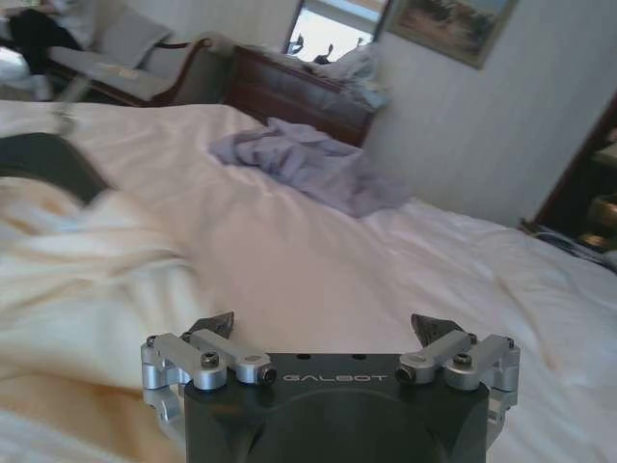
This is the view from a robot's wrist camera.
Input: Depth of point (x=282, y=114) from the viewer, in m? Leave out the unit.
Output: 2.85
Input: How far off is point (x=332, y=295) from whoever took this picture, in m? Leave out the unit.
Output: 0.51
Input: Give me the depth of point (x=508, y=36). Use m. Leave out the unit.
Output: 2.81
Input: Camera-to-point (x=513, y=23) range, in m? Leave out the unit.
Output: 2.78
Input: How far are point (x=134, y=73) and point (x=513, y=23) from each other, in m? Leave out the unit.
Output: 2.91
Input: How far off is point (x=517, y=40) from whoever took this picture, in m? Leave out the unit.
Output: 2.81
